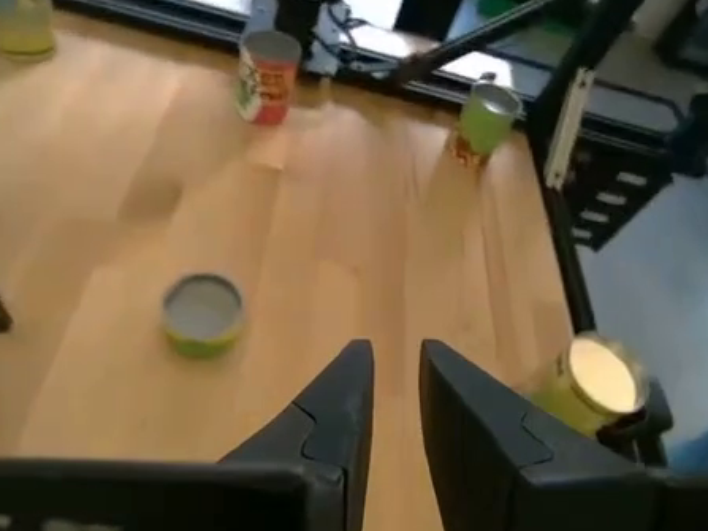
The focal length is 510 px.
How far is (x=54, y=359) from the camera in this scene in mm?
388

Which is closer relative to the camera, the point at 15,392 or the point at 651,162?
the point at 15,392

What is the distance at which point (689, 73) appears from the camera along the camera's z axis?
3187mm

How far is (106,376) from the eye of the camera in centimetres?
39.0

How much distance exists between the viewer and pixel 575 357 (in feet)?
1.301

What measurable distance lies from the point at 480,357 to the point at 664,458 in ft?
0.562

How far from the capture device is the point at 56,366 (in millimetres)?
385

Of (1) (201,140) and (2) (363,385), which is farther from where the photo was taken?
(1) (201,140)

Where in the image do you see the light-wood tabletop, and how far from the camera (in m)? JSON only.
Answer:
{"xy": [152, 219], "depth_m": 0.488}

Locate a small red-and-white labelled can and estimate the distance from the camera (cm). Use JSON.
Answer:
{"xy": [265, 73], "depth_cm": 56.2}

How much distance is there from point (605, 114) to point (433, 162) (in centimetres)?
34.0

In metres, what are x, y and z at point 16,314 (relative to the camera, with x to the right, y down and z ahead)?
(-0.269, 0.039, 0.401)

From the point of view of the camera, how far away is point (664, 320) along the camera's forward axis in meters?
1.895

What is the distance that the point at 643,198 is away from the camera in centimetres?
82.4

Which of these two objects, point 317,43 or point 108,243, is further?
point 317,43

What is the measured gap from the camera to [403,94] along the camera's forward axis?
71.5cm

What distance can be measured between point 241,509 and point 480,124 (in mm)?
636

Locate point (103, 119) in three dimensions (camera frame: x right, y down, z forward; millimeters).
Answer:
(-271, -158, 549)

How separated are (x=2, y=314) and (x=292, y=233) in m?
0.258
